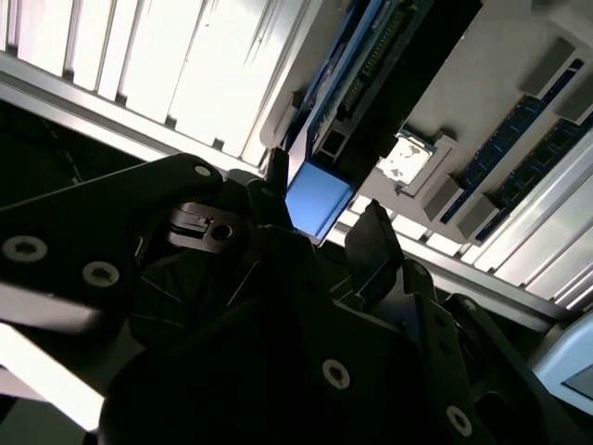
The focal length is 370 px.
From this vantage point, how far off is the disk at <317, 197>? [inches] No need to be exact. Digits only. 5
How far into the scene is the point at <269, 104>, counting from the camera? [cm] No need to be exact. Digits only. 28
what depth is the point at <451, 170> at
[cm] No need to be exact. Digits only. 29
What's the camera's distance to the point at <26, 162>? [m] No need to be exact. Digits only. 1.20
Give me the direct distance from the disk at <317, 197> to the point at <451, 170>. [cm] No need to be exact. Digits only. 20
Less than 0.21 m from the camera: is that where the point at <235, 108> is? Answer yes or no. no
